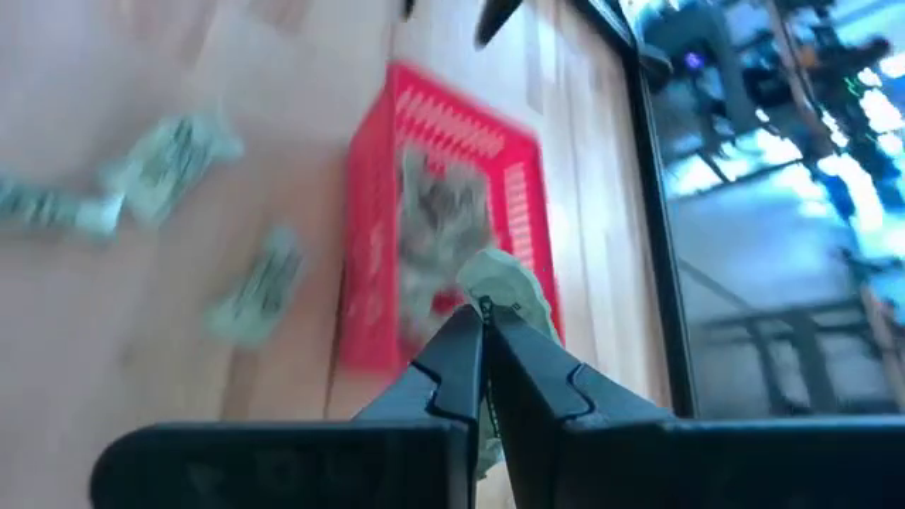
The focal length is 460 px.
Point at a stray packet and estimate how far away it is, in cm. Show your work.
Pixel: (246, 316)
Edges: (227, 338), (297, 249)
Apparent size = sqrt((297 - 227)^2 + (338 - 249)^2) = 113 px
Real size: about 4.6 cm
Distance = focal length * real size / apparent size = 460 * 4.6 / 113 = 18.7 cm
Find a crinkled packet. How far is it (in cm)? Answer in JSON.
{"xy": [36, 207], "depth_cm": 14.6}
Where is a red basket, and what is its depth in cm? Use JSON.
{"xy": [419, 113], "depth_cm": 24.2}
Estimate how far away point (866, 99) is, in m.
2.163
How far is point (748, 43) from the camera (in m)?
2.828
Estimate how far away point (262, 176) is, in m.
0.211
